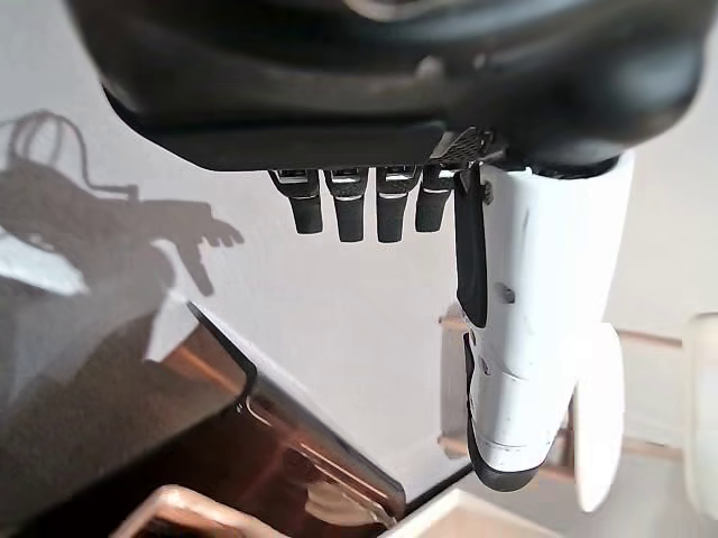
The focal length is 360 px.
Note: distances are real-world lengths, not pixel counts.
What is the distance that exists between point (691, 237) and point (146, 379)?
5.054ft

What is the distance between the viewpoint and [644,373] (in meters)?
1.124

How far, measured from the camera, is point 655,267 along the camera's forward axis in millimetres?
1236

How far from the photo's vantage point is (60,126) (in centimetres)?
47.3

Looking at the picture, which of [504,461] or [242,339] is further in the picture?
[242,339]

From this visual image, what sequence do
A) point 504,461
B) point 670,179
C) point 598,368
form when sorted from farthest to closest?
point 670,179 > point 598,368 > point 504,461

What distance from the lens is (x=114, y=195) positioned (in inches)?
20.18

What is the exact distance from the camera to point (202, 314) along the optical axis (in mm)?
590

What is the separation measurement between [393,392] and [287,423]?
59.9 centimetres

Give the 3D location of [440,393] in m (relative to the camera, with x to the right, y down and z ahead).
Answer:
(0.200, 0.358, 1.027)

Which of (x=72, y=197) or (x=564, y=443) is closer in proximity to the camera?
(x=72, y=197)

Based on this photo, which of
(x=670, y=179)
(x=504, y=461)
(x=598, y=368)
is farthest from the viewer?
(x=670, y=179)

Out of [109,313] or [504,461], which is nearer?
[504,461]

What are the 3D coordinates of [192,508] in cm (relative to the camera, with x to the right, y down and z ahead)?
(-11.4, 15.6, 23.6)

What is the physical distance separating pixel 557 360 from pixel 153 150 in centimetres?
62.6

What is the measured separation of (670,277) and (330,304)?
46.31 inches

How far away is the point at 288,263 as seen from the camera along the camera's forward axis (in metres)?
0.696

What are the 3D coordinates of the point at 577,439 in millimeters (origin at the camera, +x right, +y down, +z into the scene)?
(438, 364, 771)

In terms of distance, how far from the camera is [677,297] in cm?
120.5

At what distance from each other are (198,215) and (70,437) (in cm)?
34.4

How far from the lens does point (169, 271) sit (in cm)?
55.8

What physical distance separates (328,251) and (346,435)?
400mm

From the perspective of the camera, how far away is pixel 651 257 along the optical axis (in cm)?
124.2
